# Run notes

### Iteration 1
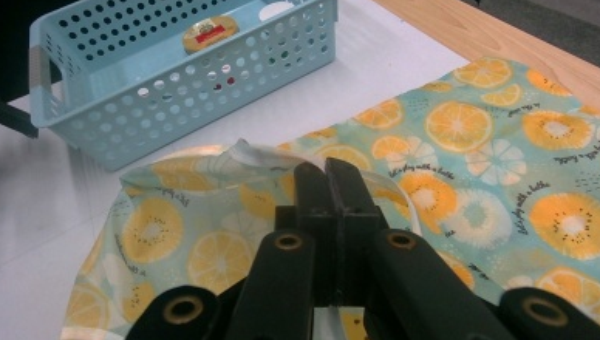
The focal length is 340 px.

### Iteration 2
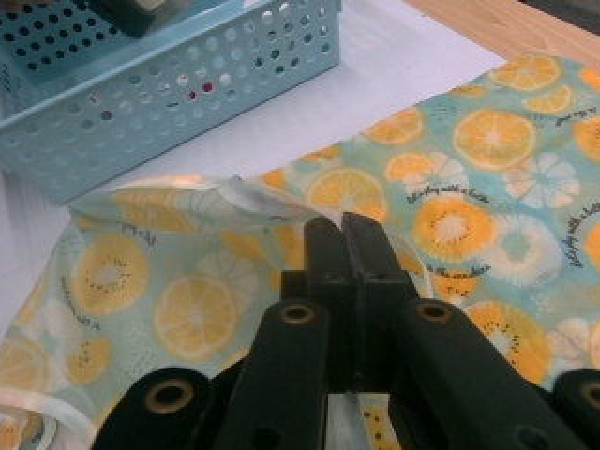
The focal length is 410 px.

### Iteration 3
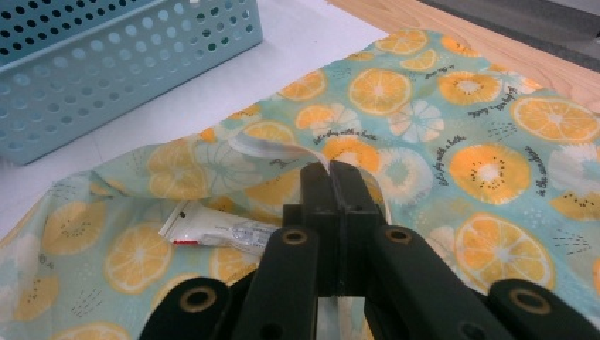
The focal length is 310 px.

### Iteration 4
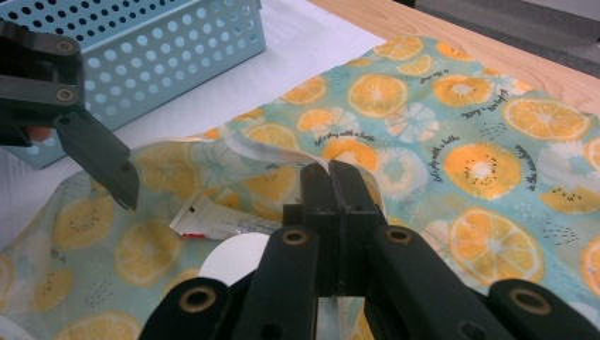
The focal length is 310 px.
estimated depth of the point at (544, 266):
17.6 centimetres
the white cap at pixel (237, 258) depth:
10.7 centimetres
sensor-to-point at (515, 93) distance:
24.4 centimetres
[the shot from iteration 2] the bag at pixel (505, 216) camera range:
24.3 centimetres
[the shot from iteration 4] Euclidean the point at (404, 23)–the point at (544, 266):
31.5 centimetres
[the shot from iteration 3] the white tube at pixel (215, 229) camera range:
19.5 centimetres
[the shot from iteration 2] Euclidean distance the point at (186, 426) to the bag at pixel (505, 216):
23.7 centimetres
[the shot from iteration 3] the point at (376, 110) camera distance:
25.6 centimetres
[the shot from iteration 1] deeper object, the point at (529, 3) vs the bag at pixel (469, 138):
the point at (529, 3)
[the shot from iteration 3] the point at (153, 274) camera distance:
20.1 centimetres
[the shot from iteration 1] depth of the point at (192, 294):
6.0 centimetres
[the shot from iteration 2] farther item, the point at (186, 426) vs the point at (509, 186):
the point at (509, 186)
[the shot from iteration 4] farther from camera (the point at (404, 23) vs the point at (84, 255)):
the point at (404, 23)
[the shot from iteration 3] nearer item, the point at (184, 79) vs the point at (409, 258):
the point at (409, 258)
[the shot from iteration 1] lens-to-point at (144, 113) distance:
29.8 centimetres
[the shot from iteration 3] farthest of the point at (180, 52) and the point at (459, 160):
the point at (180, 52)
